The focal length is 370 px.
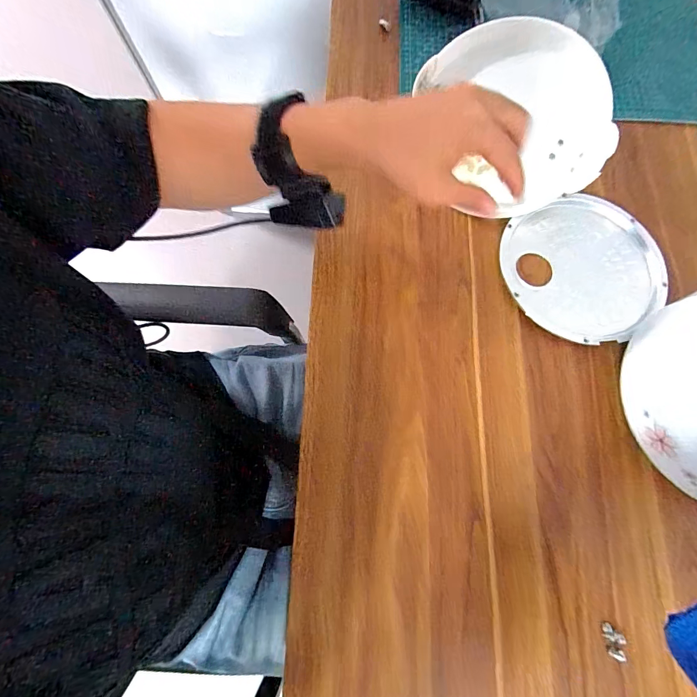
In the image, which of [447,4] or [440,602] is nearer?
[440,602]

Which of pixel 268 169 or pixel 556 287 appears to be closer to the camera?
pixel 268 169

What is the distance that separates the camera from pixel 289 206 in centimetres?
34.5

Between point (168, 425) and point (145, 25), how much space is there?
747mm

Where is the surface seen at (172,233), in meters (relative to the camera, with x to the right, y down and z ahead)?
(-0.185, -0.120, 0.402)

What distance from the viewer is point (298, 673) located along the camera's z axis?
11.57 inches

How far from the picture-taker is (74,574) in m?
0.316

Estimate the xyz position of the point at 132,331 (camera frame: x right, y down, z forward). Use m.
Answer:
(-0.213, -0.016, 0.377)

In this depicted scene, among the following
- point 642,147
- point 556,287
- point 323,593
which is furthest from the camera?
point 642,147

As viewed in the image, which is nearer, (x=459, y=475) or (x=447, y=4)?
(x=459, y=475)

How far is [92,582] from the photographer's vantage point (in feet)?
1.045

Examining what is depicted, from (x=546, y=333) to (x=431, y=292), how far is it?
127 millimetres

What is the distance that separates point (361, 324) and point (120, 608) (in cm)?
32.8

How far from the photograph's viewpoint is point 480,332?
0.388 meters

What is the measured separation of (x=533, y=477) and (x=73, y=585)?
1.346 ft

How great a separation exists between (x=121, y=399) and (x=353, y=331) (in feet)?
0.790

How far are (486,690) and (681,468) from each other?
0.243m

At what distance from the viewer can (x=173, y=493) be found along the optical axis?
391 mm

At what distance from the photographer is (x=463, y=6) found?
1.719 feet

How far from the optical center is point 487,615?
0.308 meters

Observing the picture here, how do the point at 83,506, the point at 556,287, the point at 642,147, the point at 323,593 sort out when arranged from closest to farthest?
the point at 323,593, the point at 83,506, the point at 556,287, the point at 642,147

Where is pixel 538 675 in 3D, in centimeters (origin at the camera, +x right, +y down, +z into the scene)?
(15.5, 26.8, 29.2)

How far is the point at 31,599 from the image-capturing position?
29.4cm
